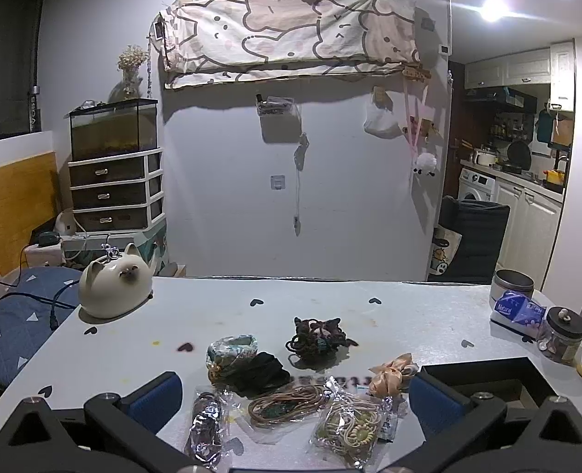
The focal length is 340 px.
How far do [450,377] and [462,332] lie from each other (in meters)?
0.220

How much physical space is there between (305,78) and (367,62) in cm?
23.9

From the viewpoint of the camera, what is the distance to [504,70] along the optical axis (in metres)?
2.279

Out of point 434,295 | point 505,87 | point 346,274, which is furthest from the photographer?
point 505,87

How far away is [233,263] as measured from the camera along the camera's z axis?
1.448 metres

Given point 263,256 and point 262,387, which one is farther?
point 263,256

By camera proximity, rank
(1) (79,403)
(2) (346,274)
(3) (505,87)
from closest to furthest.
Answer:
1. (1) (79,403)
2. (2) (346,274)
3. (3) (505,87)

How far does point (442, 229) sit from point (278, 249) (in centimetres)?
73.6

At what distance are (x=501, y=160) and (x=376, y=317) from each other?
284.5cm

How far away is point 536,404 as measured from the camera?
1.215 ft

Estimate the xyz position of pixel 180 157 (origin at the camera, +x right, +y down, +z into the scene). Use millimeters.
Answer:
(-440, -329, 1315)

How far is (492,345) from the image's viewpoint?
56.5cm

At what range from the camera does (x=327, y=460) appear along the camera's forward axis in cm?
34.6

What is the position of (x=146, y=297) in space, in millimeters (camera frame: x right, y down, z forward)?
(-321, 126, 708)

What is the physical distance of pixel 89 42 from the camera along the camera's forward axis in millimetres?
1130

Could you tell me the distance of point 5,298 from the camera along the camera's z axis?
31.62 inches

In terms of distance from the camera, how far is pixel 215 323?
0.632 metres

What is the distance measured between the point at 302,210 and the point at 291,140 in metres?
0.285

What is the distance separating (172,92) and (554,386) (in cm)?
147.8

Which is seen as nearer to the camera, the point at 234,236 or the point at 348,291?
the point at 348,291

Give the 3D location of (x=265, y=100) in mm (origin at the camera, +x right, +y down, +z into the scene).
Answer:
(-96, -514, 1222)

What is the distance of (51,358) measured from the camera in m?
0.492

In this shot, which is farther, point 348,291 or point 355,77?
point 355,77
